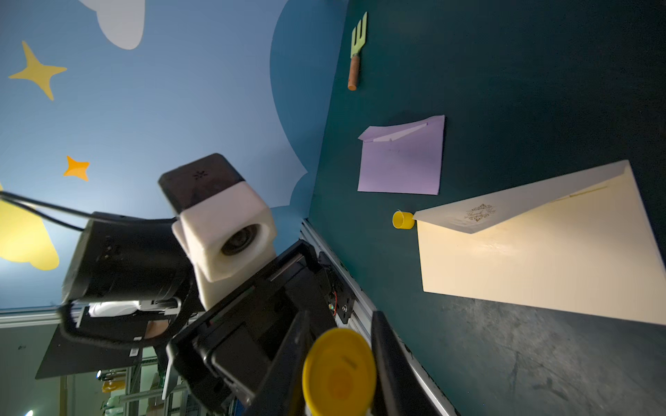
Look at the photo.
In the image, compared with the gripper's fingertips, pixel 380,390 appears lower.
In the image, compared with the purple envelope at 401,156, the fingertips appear lower.
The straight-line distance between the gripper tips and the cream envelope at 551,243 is 23.4 cm.
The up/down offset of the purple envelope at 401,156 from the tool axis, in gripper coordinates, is 4.1 cm down.
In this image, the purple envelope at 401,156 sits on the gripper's right.
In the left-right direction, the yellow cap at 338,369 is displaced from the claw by 0.3 cm left.
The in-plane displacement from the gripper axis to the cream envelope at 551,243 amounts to 19.8 cm right and 4.8 cm down.
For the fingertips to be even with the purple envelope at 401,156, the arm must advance 33.8 cm.
